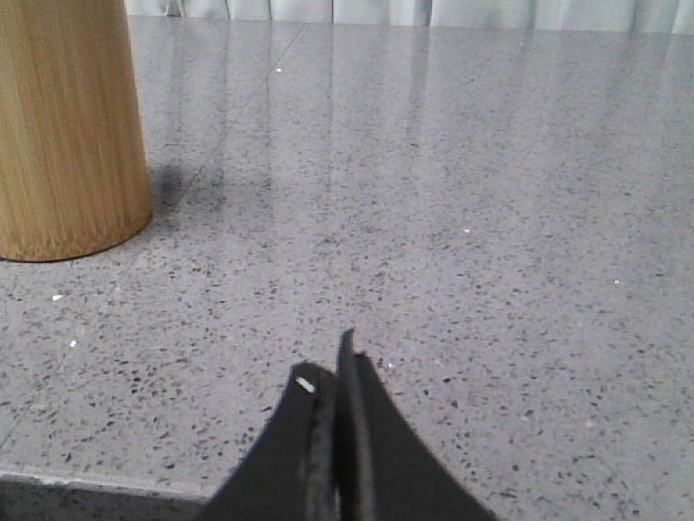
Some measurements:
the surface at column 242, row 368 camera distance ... 22.8 centimeters.
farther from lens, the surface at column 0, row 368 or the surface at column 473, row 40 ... The surface at column 473, row 40.
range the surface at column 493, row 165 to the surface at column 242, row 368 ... 22.3 centimeters.
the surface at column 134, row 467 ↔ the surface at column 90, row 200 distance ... 13.1 centimeters.
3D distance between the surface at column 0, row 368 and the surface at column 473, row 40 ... 57.2 centimeters.
